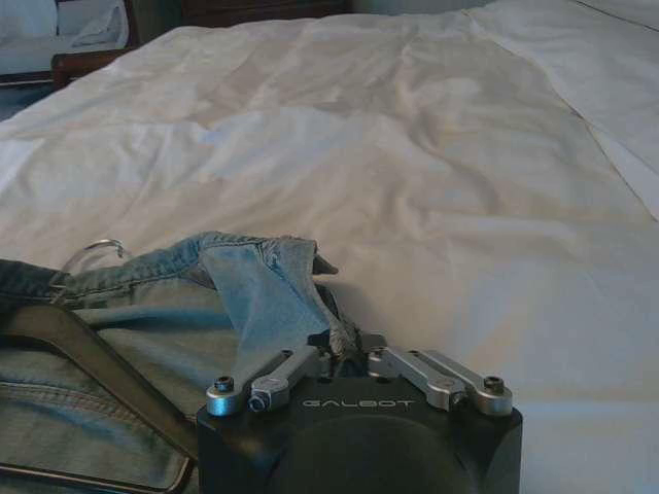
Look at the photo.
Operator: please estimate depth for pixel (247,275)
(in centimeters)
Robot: 29.5
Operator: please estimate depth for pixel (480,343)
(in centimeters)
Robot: 28.6
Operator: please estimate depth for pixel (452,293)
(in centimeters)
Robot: 32.7
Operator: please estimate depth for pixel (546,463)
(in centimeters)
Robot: 22.3
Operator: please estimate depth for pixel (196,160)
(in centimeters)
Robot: 59.7
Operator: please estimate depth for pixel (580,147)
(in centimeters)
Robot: 47.5
